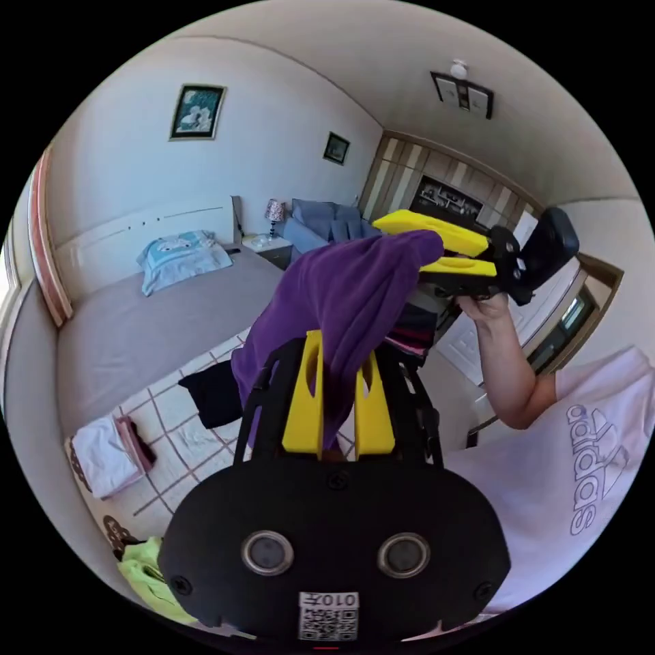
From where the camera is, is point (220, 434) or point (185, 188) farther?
point (185, 188)

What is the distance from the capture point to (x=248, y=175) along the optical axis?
5.140 feet

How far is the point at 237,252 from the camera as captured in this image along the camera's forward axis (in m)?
1.725

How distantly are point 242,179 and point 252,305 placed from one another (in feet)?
5.222

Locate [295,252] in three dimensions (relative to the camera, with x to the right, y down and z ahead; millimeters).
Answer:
(-441, -1051, 2342)

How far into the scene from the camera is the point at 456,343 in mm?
2233

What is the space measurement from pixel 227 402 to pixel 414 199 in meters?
4.694

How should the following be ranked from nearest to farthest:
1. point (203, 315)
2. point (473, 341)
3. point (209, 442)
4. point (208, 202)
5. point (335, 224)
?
1. point (209, 442)
2. point (203, 315)
3. point (208, 202)
4. point (473, 341)
5. point (335, 224)

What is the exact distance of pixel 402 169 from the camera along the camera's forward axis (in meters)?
3.003

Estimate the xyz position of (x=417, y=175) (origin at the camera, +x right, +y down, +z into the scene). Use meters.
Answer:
(1.844, -3.324, 2.950)

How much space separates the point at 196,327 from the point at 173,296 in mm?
414

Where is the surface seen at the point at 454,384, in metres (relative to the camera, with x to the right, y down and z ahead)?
(1.552, 0.628, 2.035)

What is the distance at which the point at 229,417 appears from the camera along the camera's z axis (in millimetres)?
659

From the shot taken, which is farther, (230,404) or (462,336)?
(462,336)

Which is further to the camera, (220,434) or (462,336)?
(462,336)

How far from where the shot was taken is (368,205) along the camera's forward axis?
149.26 inches

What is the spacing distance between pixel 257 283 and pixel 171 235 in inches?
41.39

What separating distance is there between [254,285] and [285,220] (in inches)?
55.14

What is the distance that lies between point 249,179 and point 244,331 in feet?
6.098

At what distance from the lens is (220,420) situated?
2.089 feet

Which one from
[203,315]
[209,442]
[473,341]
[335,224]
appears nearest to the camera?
[209,442]

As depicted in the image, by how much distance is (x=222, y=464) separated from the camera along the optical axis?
0.540m

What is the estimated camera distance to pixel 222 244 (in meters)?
1.788
